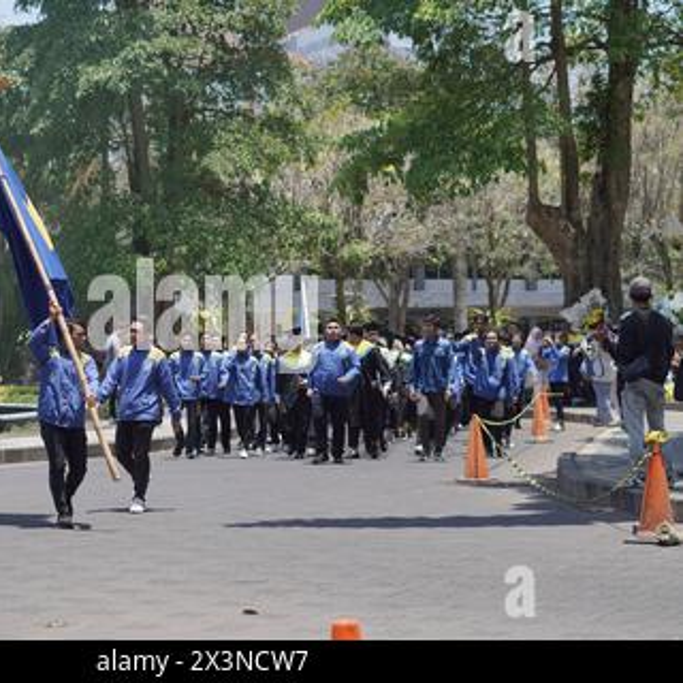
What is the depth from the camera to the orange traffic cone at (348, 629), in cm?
671.1
